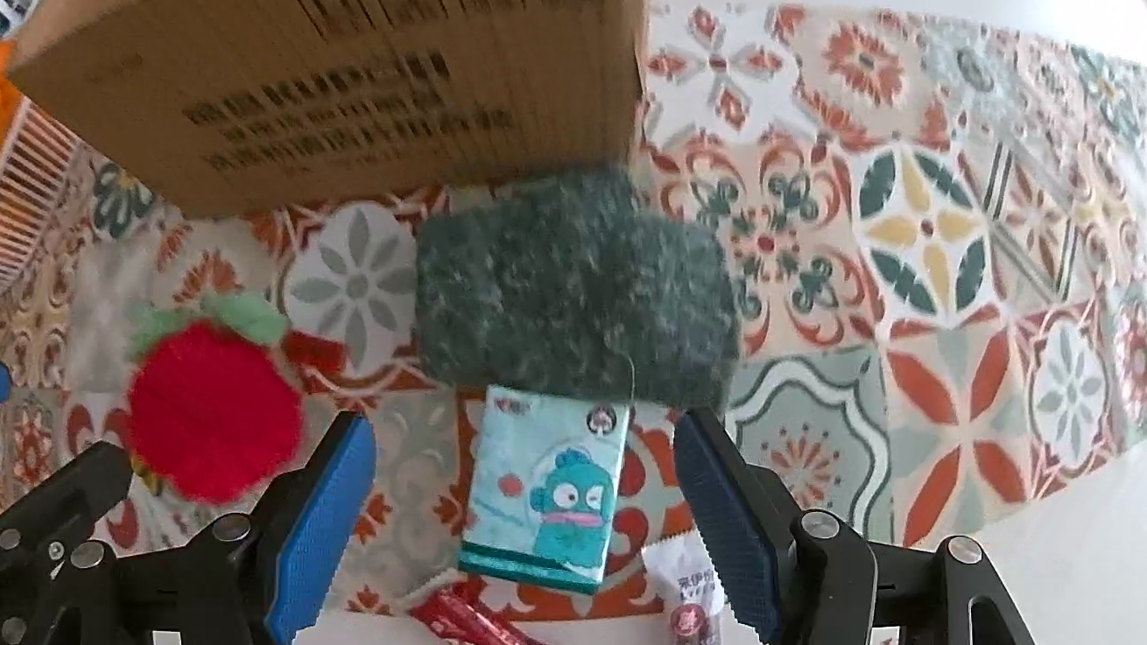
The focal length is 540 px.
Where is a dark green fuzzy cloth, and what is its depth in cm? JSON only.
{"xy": [576, 297], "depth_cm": 19.7}
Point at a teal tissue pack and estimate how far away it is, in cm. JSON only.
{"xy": [550, 489], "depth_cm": 17.7}
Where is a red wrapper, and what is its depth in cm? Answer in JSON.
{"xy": [484, 638], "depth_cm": 17.3}
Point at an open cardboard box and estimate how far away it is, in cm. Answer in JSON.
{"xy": [375, 25], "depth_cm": 13.4}
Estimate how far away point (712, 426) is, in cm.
10.4
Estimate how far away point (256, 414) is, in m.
0.19
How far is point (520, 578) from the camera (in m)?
0.17
